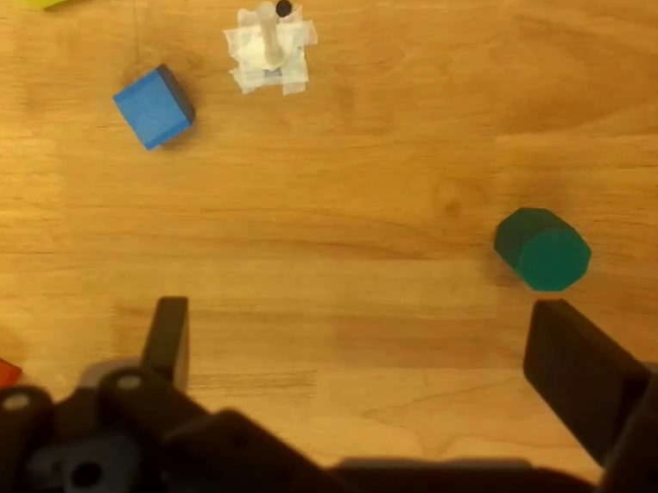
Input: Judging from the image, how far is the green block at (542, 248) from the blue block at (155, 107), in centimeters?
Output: I'd say 22.1 centimeters.
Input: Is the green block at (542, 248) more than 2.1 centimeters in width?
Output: yes
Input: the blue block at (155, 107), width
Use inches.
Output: Close to 1.3 inches.
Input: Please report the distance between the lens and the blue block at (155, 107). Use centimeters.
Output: Its depth is about 33.1 centimeters.
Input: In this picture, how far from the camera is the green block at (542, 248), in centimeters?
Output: 34.2 centimeters.
